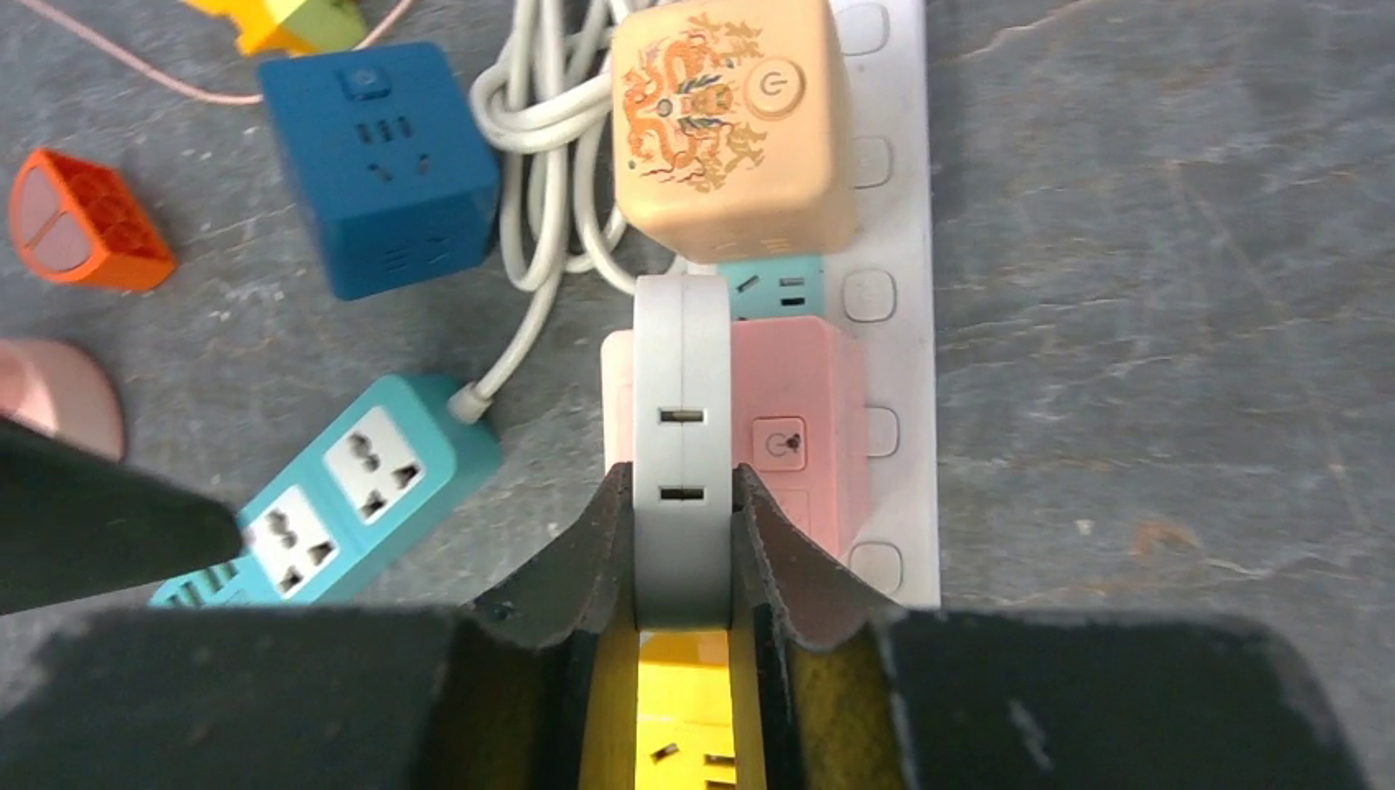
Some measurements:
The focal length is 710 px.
gripper opening for the dark blue plug block - 6.1 cm
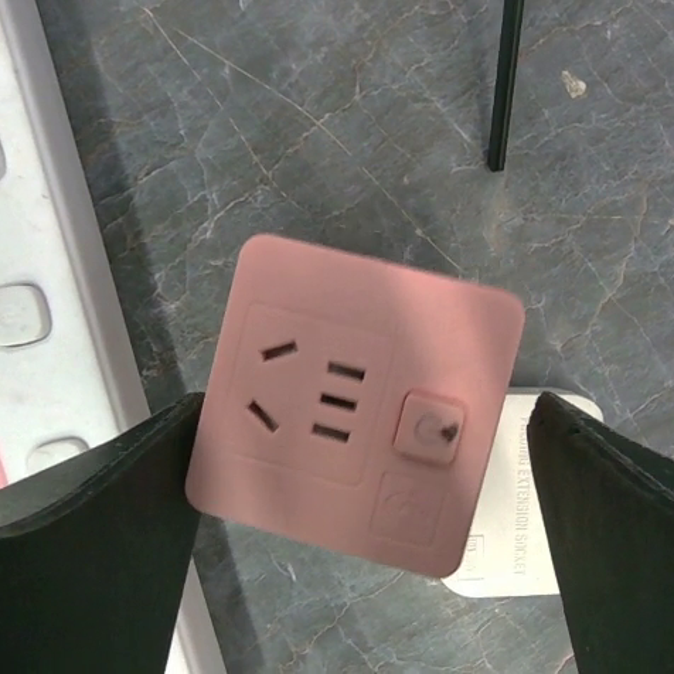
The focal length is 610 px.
gripper opening for the pink adapter at (364,358) - 5.7 cm
